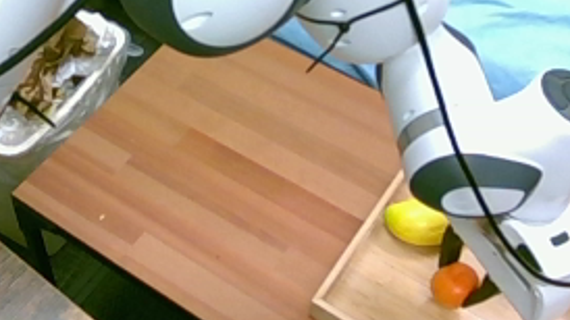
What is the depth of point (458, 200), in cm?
72.4
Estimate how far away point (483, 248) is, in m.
0.891
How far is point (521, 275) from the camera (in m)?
0.846
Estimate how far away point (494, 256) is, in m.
0.878
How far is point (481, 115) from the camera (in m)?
0.732
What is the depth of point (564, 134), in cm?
70.5
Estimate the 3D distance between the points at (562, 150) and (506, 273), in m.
0.207
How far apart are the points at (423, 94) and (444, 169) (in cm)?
7.7
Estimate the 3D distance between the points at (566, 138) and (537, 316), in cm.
23.2
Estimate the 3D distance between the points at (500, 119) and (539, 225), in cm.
14.4
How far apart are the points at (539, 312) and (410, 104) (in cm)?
26.1
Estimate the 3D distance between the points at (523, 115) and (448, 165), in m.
0.077
